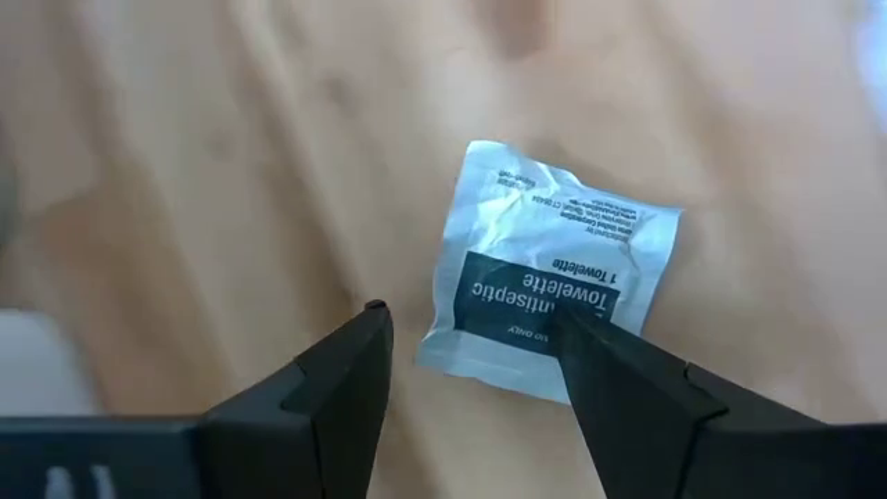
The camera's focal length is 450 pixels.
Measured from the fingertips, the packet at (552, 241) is 3 cm away.
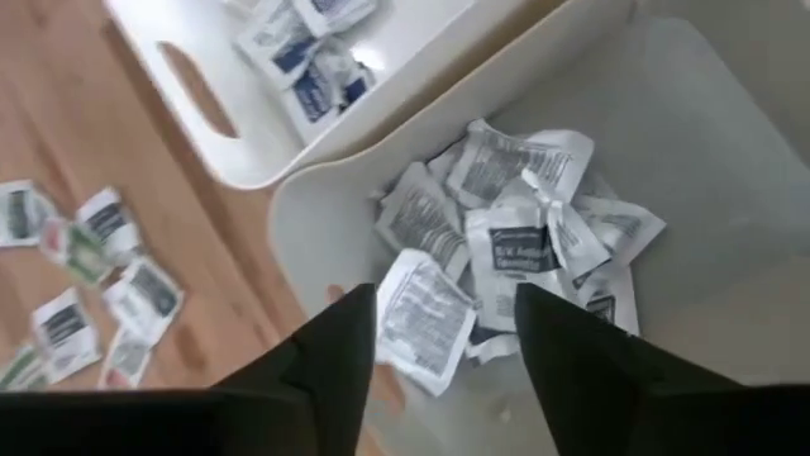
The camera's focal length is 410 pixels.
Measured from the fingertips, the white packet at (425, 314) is 7 cm away.
